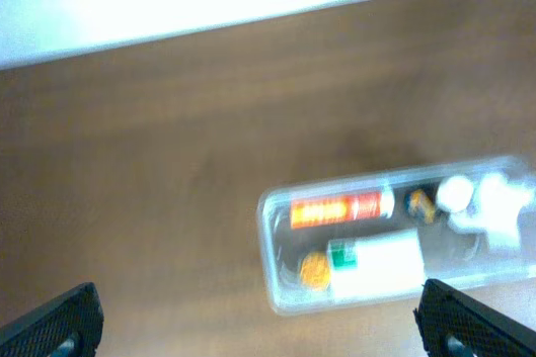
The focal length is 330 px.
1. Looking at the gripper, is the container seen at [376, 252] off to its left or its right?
right
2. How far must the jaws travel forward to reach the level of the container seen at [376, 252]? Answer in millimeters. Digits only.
284
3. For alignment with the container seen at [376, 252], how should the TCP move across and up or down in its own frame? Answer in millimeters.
right by 151, then down by 204
